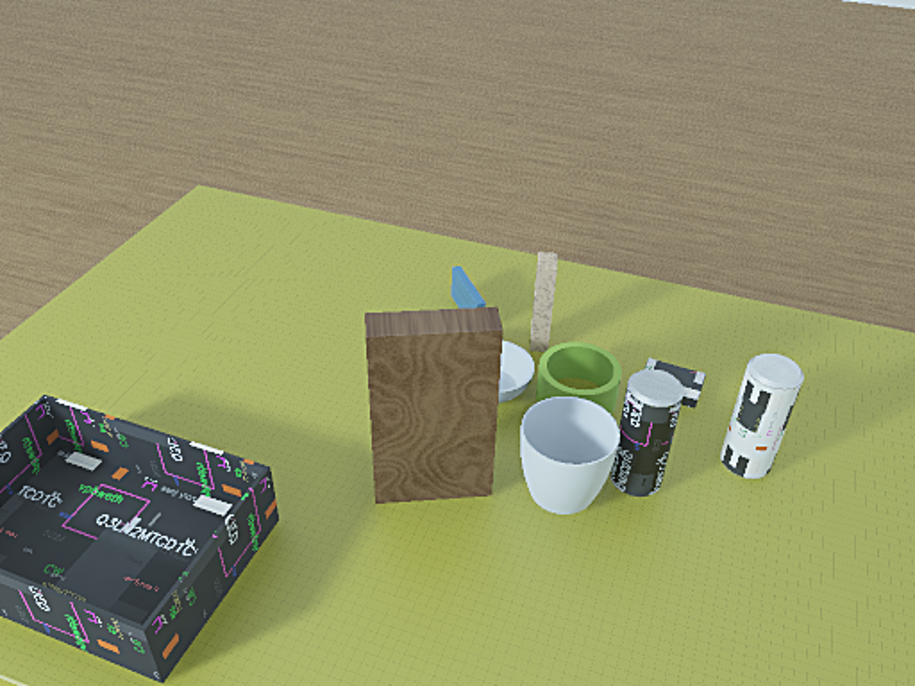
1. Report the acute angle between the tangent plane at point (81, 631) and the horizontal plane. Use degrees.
about 90 deg
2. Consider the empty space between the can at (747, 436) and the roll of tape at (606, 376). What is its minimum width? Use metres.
about 0.125 m
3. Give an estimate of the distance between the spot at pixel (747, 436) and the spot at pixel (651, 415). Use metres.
about 0.131 m
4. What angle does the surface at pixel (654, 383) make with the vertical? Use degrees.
about 90 deg
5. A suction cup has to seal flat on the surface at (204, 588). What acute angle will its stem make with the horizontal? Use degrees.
about 0 deg
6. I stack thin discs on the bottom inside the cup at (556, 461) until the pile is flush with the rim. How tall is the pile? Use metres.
about 0.080 m
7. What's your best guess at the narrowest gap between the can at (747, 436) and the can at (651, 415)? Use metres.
about 0.073 m
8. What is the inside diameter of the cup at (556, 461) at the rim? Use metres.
about 0.092 m
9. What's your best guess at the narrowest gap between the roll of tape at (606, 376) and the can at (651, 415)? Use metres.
about 0.062 m
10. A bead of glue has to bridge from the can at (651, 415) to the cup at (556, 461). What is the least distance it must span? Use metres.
about 0.006 m
